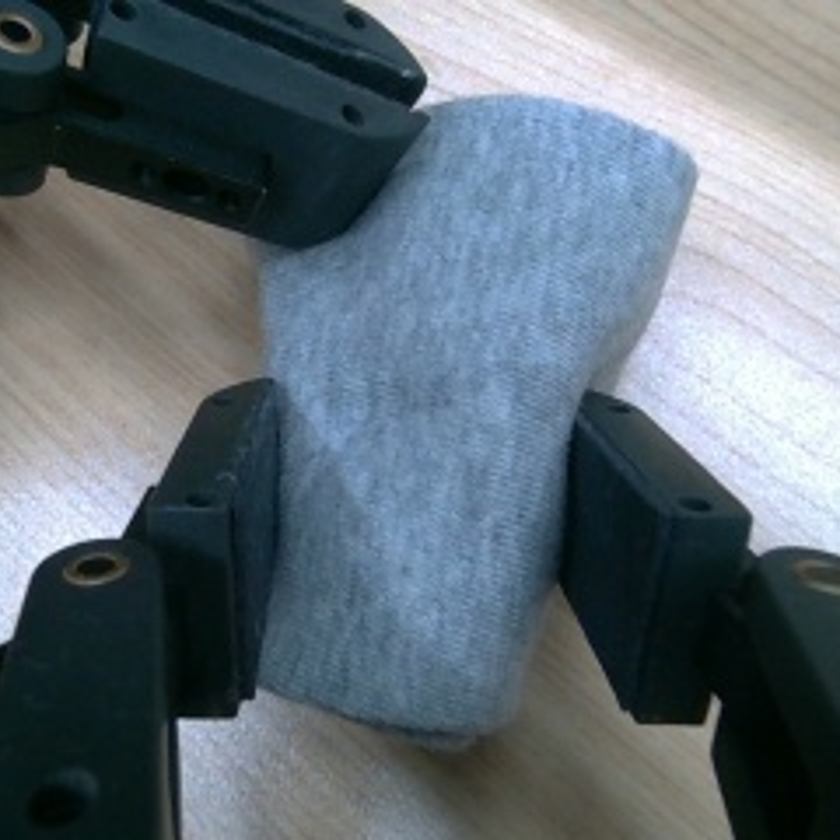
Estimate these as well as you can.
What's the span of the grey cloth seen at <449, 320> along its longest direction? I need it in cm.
about 7 cm

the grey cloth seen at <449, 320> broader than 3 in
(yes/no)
no

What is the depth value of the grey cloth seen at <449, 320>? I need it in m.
about 0.08 m

